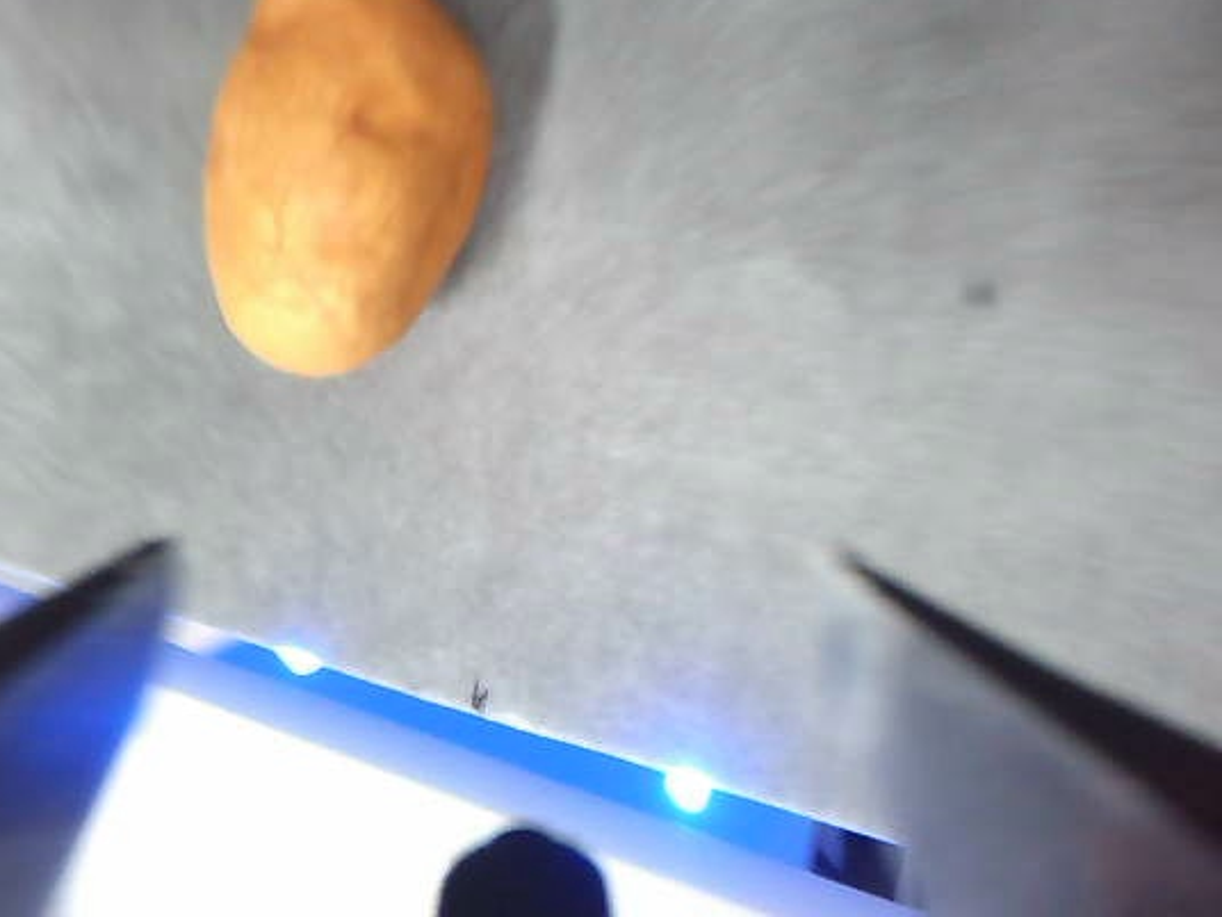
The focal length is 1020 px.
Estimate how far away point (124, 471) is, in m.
0.322
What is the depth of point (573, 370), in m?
0.254
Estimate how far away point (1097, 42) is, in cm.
19.7
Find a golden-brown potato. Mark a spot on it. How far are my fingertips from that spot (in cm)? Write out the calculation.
Where the fingertips would meet: pixel (509, 564), depth ≈ 13.4 cm
Golden-brown potato: pixel (349, 160), depth ≈ 21.2 cm
Ahead = object depth - fingertip depth = 21.2 - 13.4 = 7.8 cm
Right of the fingertips ≈ -3.3 cm
Down from the fingertips ≈ -6.8 cm
Straight-line distance = √(ahead² + right² + down²) = √(7.8² + (-3.3)² + (-6.8)²) = 10.9 cm
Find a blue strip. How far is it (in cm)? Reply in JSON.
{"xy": [457, 726], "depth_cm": 28.9}
